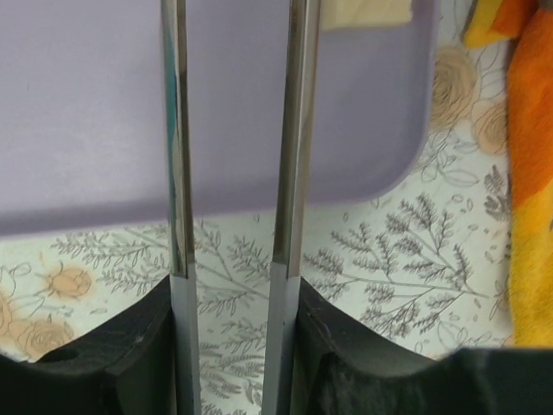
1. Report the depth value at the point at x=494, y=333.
About 0.277 meters.
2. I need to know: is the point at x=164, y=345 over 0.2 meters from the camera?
No.
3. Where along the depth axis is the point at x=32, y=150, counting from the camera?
About 0.183 meters.
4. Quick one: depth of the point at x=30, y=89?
About 0.176 meters.
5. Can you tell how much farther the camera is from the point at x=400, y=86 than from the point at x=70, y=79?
About 0.031 meters.
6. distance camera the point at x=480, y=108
About 0.225 meters.
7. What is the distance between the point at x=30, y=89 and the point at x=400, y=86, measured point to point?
About 0.166 meters.
